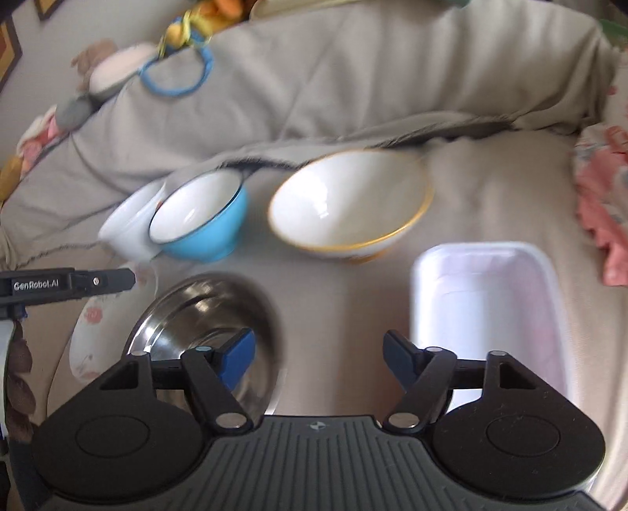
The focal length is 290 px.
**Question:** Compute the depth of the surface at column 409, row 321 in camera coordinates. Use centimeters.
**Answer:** About 23.4 centimeters

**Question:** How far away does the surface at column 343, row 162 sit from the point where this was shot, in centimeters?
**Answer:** About 31.0 centimeters

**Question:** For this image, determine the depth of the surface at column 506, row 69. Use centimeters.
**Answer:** About 34.9 centimeters

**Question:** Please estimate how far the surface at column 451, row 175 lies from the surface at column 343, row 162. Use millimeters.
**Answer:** About 143 millimeters

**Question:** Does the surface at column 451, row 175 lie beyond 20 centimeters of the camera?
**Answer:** Yep

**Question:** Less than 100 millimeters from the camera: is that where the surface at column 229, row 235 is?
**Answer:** Nope

